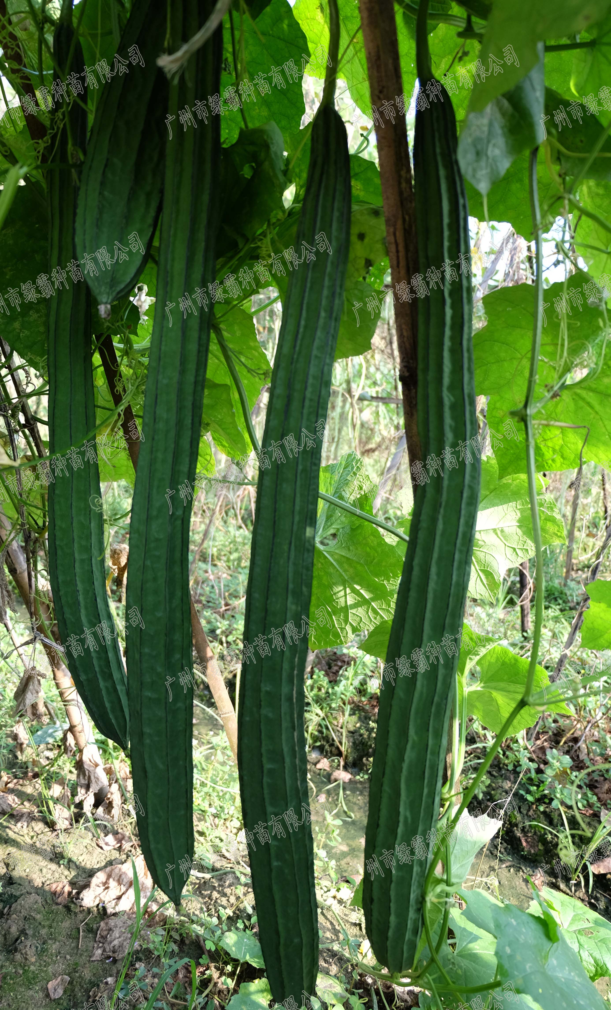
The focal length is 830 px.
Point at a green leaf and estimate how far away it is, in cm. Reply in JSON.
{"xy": [351, 559], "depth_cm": 75.4}
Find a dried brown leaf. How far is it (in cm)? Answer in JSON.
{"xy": [118, 887], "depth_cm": 100.6}
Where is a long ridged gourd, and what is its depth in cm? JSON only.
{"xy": [292, 579], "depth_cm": 45.1}
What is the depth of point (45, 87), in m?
0.541
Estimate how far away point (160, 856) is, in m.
0.467
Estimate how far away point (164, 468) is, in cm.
46.6
